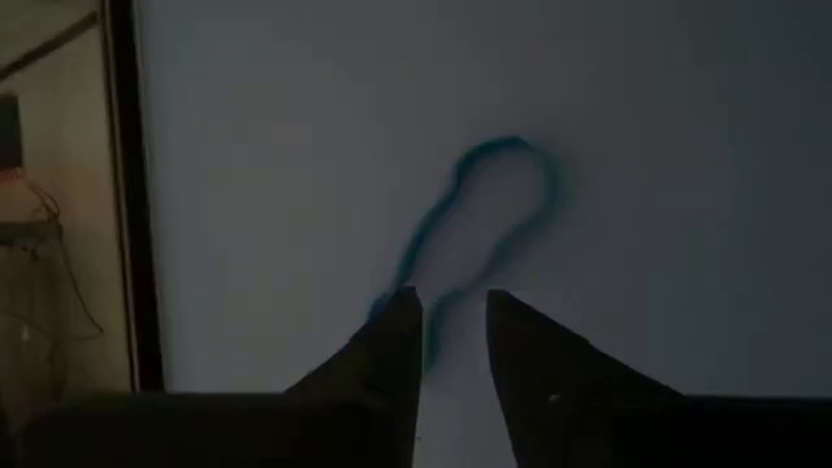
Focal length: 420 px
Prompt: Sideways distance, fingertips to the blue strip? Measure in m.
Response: About 0.026 m to the right.

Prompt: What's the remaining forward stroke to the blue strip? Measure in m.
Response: 0.119 m in the pointing direction.

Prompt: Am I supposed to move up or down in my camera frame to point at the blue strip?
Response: That's a move up.

